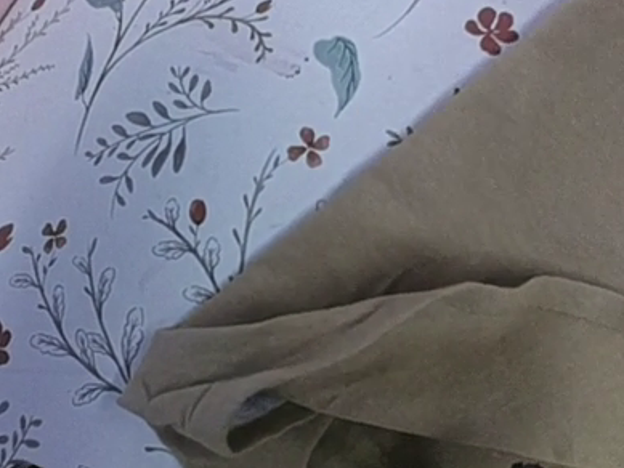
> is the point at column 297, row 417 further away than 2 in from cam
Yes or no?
yes
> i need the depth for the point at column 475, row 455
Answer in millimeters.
123
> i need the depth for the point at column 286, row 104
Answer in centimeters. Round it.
17
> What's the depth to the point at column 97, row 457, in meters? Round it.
0.15
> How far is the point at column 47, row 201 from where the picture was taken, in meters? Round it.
0.18
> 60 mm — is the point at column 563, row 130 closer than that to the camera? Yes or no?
no
